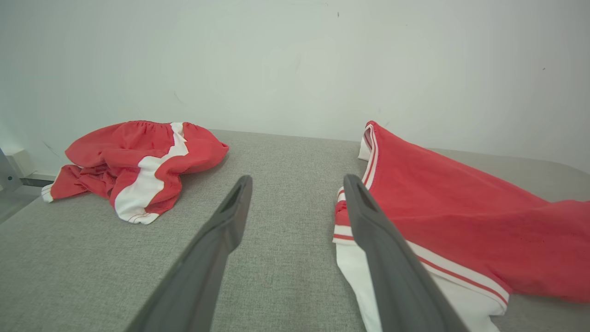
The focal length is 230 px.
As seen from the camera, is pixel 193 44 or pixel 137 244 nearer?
pixel 137 244

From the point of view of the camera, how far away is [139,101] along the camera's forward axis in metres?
0.60

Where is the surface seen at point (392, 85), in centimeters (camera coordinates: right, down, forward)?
(25.8, -24.3, 58.4)

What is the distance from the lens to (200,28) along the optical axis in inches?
20.60

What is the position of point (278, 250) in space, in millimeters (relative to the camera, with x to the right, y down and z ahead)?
(-17, 74, 222)

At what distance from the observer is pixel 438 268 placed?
0.20 meters

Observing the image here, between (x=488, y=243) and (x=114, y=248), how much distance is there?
370 millimetres

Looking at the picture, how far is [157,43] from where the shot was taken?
53.6 cm

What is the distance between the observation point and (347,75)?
22.58 inches

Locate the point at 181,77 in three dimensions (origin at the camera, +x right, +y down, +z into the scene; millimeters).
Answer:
(-302, -263, 575)

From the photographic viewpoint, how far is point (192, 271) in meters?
0.06

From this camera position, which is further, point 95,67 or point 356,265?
point 95,67

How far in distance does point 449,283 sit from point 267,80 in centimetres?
56.3

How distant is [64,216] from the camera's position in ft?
0.80

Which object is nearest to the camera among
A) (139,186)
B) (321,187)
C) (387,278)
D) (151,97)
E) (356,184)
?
(387,278)

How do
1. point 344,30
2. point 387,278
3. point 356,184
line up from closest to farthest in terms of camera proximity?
point 387,278 → point 356,184 → point 344,30

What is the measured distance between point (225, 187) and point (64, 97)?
683mm

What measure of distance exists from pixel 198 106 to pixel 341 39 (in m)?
0.41

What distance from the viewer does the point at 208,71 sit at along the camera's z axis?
569mm

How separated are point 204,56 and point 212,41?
0.04 m

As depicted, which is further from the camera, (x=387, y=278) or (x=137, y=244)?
(x=137, y=244)

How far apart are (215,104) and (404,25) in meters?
0.52

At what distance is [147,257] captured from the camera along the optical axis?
20.7 centimetres
